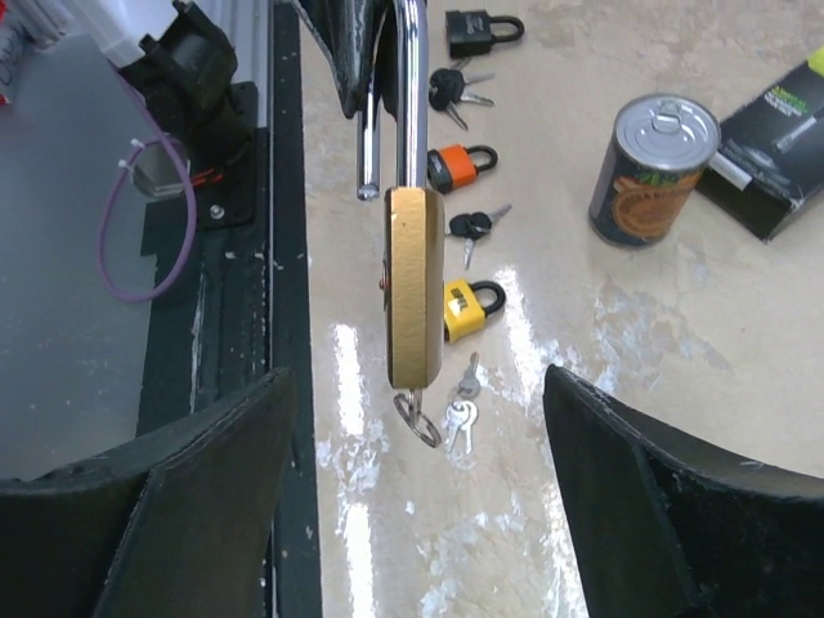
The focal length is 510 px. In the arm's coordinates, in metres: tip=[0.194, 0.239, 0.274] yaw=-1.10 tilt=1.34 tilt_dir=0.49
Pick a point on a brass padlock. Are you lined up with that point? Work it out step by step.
Brass padlock: pixel (416, 283)
Spot straight below the gripper: (417, 377)
Offset right in the image ≈ 0.004 m
Offset up in the image ≈ 0.010 m
Image right, in the arm's axes = (cos(yaw), sin(yaw)) = (cos(-1.10), sin(-1.10)) = (0.454, -0.891)
Image up, in the arm's axes = (-sin(yaw), cos(yaw)) = (0.891, 0.454)
Move = offset right × image right + offset up × image up = 0.004 × (0.454, -0.891) + 0.010 × (0.891, 0.454) = (0.011, 0.001) m
Target = tip + move = (0.194, 0.239) + (0.011, 0.001) = (0.205, 0.240) m
Distance to move = √(0.011² + 0.001²) = 0.011 m
Lined up (within 0.02 m)? 0.011 < 0.02, so yes
